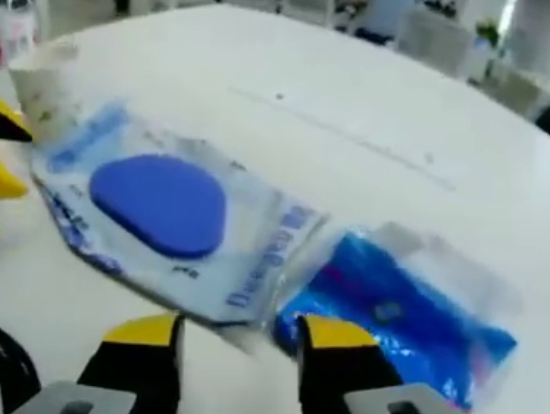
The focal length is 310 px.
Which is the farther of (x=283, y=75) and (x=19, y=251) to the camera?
(x=283, y=75)

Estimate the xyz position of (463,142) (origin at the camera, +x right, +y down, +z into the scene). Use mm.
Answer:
(290, -89, 403)

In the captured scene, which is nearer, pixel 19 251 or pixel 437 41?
pixel 19 251

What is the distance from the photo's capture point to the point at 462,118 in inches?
19.01

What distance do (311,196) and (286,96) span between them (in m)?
0.186

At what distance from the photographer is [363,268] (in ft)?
0.511

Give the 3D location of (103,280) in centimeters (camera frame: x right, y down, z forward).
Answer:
(-9.9, 4.6, 16.0)

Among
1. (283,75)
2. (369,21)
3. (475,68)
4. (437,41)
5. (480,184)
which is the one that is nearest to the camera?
(480,184)

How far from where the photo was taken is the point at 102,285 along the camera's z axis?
0.158 metres

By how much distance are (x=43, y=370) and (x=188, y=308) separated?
90 mm

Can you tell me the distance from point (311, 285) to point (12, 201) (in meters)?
0.226

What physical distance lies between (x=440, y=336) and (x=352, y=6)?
278.0 cm

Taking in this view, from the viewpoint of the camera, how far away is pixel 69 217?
0.176 metres

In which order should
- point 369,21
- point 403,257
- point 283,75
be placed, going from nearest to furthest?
point 403,257, point 283,75, point 369,21

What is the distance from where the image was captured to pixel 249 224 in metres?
0.206

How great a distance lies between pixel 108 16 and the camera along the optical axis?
325.1 centimetres

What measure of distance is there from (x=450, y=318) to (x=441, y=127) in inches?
14.45

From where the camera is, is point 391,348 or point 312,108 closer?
point 391,348

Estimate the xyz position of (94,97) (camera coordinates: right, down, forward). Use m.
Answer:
(-0.209, -0.126, 0.305)

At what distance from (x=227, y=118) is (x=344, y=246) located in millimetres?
211

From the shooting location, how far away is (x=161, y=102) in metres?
0.317

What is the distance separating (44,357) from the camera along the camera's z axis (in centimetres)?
11.7

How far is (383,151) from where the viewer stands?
1.072 feet
